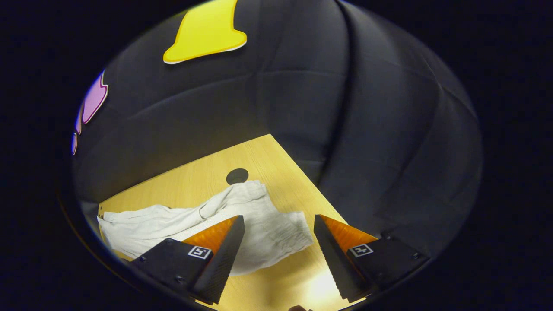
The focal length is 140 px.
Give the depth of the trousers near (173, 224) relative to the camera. The camera is separated from the trousers near (173, 224) by 15.3 centimeters.
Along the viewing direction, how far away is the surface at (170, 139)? From the lens, the surface at (170, 139) is about 25.4 centimeters away.
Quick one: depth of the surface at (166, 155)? The scene depth at the surface at (166, 155) is 26.8 centimeters.
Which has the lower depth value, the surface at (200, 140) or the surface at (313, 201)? Weighing the surface at (200, 140) against the surface at (313, 201) for camera distance, the nearer is the surface at (313, 201).
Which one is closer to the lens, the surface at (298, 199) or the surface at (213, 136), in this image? The nearer to the camera, of the surface at (298, 199) and the surface at (213, 136), is the surface at (298, 199).
